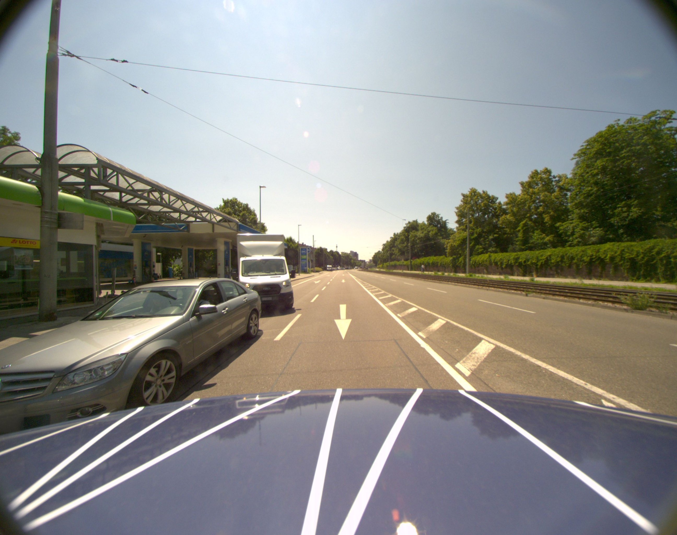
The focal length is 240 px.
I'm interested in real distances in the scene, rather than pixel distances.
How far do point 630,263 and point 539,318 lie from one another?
18.3m

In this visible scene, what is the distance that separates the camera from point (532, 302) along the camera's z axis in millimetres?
10488

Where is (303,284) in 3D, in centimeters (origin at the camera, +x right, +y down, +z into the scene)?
(-368, 148, 2434)

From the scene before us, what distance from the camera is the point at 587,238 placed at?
2180 centimetres

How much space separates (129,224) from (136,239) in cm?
2001

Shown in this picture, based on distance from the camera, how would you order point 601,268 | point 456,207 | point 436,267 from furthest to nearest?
point 436,267
point 456,207
point 601,268

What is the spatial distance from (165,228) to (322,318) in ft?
66.6

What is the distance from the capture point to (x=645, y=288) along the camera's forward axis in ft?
47.0

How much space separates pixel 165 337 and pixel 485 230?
44935mm

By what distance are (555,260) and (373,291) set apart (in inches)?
806

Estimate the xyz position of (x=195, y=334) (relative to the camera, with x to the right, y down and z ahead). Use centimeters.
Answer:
(-209, 93, 344)

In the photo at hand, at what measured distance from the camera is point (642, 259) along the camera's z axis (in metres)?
16.8

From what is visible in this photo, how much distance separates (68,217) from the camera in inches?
285

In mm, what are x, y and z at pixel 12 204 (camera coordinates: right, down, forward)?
(-8607, -1729, 6261)

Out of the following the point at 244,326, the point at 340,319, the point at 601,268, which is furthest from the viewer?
the point at 601,268

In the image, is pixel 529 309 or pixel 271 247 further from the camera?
pixel 271 247

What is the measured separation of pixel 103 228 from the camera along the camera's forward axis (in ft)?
32.1

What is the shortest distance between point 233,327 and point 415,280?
2537cm

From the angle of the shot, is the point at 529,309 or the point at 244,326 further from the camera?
the point at 529,309

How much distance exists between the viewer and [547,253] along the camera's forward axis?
80.2 ft

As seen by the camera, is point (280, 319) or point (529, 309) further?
point (529, 309)

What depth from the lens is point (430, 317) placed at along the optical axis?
24.7 ft

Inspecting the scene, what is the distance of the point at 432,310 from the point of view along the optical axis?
28.2ft
